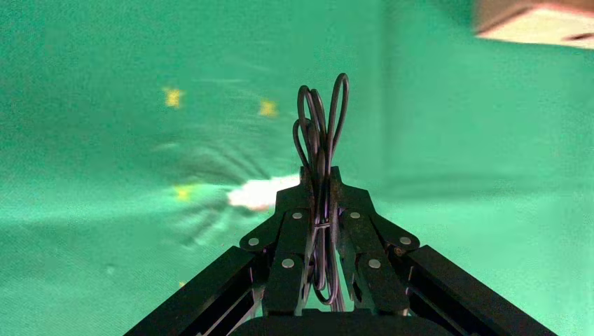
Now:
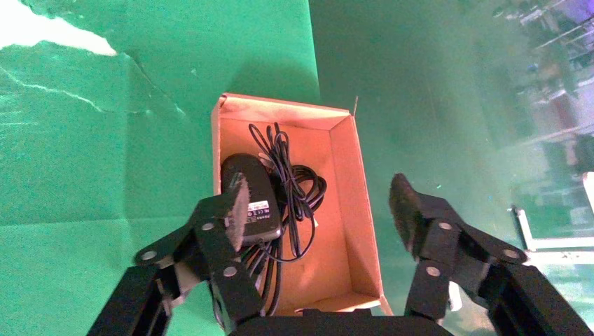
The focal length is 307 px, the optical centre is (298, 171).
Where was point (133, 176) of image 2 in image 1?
out of view
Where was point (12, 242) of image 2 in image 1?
out of view
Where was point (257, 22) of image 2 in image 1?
out of view
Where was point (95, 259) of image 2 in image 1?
out of view
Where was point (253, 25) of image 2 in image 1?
out of view
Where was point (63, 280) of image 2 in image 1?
out of view
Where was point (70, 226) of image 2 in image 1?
out of view
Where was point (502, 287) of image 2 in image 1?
on the gripper
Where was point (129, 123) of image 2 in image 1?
out of view
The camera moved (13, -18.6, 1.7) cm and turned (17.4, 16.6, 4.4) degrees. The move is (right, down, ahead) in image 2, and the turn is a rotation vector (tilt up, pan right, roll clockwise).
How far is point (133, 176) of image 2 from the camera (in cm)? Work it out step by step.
Same point in image 1: out of view, so can't triangulate
Estimated depth ≈ 30.5 cm
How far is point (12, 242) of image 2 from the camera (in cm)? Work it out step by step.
Same point in image 1: out of view, so can't triangulate
Estimated depth ≈ 24.8 cm
